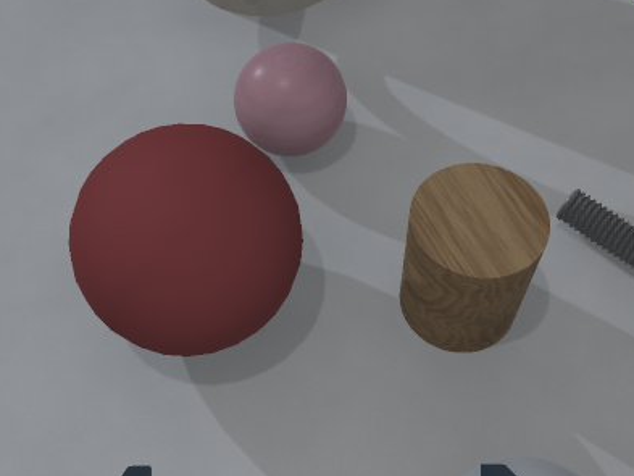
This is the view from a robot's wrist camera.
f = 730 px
Prompt: In the actual world, the ball @ (291, 99) is how far from the cylinder @ (470, 255) (cm)? Roughly is fine.
Response: About 8 centimeters.

Prompt: is the ball @ (291, 99) behind the cylinder @ (470, 255) depth-wise
Reply YES or NO.
Response: YES.

Prompt: How far from the spot at pixel (454, 423) is the spot at pixel (52, 194) (cm)? Roughly is fine.
Response: About 16 centimeters.

